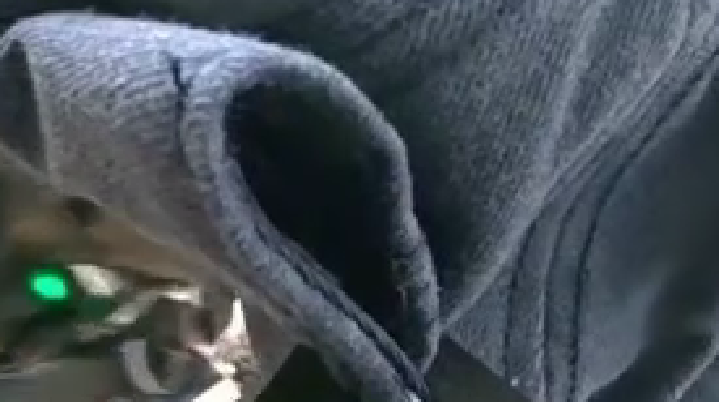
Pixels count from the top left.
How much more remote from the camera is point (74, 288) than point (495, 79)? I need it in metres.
0.231
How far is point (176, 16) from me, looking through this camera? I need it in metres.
0.101
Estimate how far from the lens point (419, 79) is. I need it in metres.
0.100
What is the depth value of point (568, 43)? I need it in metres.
0.105
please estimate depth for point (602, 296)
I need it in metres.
0.138
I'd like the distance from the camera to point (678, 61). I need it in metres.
0.126
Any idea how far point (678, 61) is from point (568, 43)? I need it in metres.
0.030
